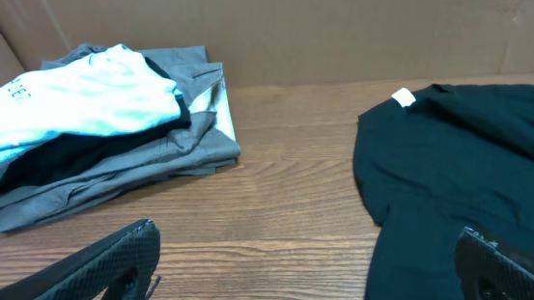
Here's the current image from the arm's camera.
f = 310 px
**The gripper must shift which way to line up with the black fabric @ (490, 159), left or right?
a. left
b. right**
b. right

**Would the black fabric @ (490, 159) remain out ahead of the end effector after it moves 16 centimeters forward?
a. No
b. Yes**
b. Yes

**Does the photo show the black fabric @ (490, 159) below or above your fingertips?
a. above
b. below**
a. above

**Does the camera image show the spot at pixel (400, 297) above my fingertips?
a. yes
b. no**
b. no

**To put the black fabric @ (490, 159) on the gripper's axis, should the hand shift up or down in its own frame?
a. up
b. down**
b. down

